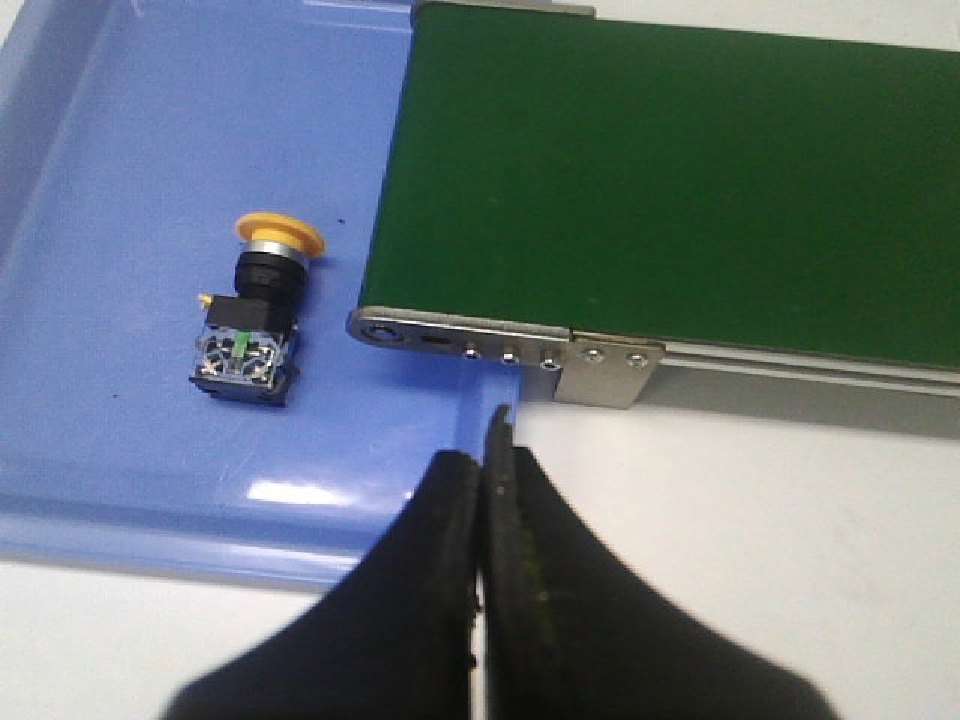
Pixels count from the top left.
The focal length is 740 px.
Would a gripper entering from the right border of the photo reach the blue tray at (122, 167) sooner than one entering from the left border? no
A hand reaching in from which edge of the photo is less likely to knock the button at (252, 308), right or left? right
